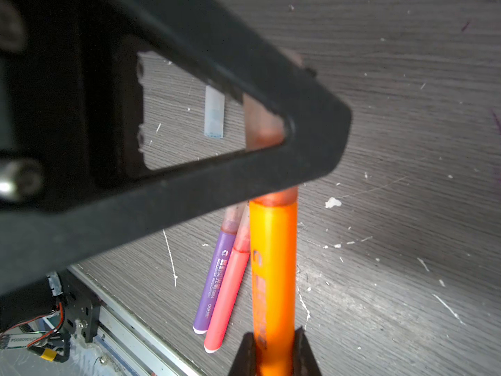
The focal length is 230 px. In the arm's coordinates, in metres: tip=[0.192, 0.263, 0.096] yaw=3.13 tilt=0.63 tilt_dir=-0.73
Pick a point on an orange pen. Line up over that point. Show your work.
Orange pen: pixel (273, 260)
Where the gripper would land: (329, 277)
Gap right in the picture ≈ 0.012 m (measured in the arm's xy plane; from this camera angle, the point appears left of the landing spot)
Gap up in the picture ≈ 0.038 m
Picture right, in the arm's axes = (cos(yaw), sin(yaw)) = (cos(3.13), sin(3.13)) = (-1.000, 0.012)
Picture up, in the arm's axes = (-sin(yaw), cos(yaw)) = (-0.012, -1.000)
Move = gap right * picture right + gap up * picture up = 0.012 * (-1.000, 0.012) + 0.038 * (-0.012, -1.000) = (-0.012, -0.038) m
Target = tip + move = (0.192, 0.263) + (-0.012, -0.038) = (0.180, 0.225) m
Length of the move = sqrt((-0.012)^2 + (-0.038)^2) = 0.040 m
Lined up already (within 0.02 m)? 0.040 >= 0.02, so no
